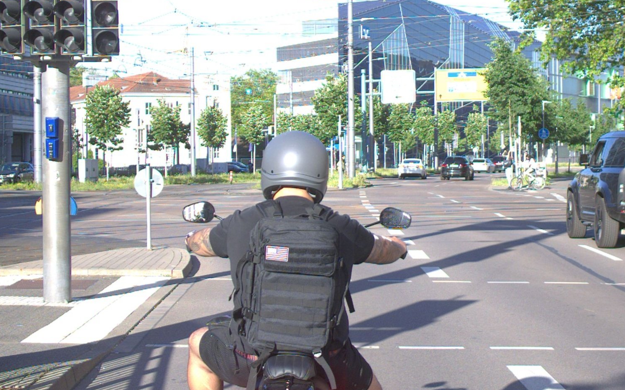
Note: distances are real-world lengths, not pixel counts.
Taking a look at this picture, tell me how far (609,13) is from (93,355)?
57045 millimetres

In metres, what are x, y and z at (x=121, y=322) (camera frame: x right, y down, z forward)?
(-1.70, 1.13, 12.81)

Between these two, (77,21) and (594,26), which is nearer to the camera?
(77,21)

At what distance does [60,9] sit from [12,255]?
838cm

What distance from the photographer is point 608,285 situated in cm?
1702

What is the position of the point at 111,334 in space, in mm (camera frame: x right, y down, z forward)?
(-1660, 1150, 11905)

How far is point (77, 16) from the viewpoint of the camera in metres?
13.7

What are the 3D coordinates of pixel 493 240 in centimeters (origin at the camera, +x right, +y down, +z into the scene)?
(313, 78, 2474)

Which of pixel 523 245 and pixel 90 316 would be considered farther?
pixel 523 245

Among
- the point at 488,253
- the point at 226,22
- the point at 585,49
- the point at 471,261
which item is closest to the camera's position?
the point at 471,261

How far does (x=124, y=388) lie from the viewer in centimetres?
929

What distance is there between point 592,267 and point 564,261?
2.71ft

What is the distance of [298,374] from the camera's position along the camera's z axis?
4937mm

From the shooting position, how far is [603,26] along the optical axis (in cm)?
6967

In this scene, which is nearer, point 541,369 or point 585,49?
point 541,369

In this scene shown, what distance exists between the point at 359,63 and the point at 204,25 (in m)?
30.4

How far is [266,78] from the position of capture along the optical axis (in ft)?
245

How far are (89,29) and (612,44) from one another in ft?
177

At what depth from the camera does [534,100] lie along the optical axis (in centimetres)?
7433

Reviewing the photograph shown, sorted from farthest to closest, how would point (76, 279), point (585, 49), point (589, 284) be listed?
point (585, 49) > point (589, 284) > point (76, 279)

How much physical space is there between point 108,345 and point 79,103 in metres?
3.57

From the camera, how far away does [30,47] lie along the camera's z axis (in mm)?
13607

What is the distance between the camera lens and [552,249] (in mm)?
22545
